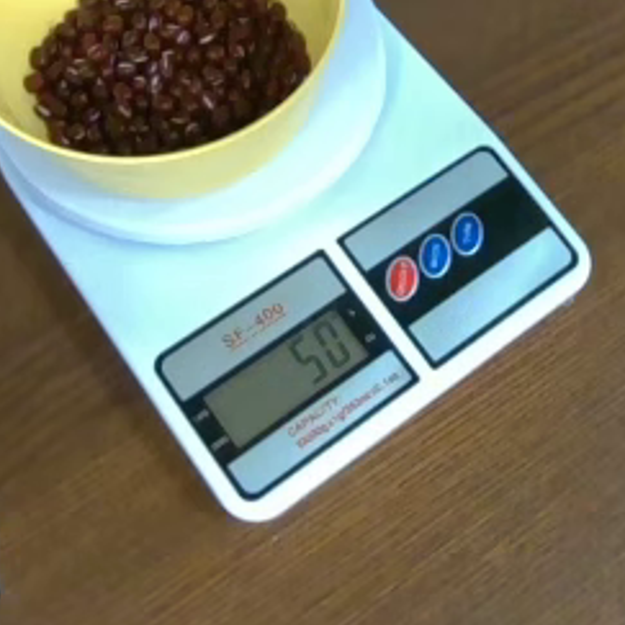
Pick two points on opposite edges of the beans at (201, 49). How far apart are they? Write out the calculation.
Physical size ~ 9.2 cm
Edge pixels: (32, 96), (295, 24)
Apparent size = sqrt((295 - 32)**2 + (96 - 24)**2) = 273 px
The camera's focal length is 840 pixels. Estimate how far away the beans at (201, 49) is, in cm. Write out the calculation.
Depth = focal length * physical size / apparent size = 840 * 9.2 / 273 = 28.3 cm
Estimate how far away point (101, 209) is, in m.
0.28
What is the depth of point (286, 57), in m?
0.29
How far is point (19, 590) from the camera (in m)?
0.26
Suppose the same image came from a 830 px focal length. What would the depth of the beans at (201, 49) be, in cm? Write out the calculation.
Depth = focal length * physical size / apparent size = 830 * 9.2 / 273 = 28.0 cm
